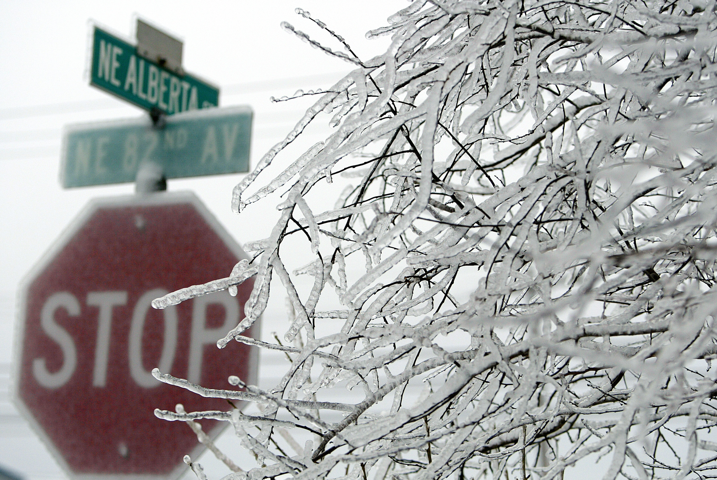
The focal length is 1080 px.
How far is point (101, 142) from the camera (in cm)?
299.6
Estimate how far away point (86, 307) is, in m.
2.729
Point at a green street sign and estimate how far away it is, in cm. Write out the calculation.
Position in the image: (158, 146)
Edges: (63, 158), (249, 136)
Size in the image = sqrt((249 - 63)^2 + (158 - 136)^2) = 187 px
True size: about 51.0 cm
Depth = focal length * true size / size in the image = 1080 * 51.0 / 187 = 294.5 cm
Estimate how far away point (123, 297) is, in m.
2.693
